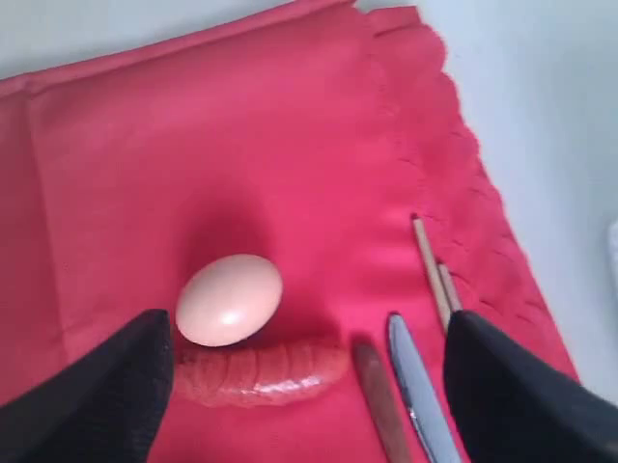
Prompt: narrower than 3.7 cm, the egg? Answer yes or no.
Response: No

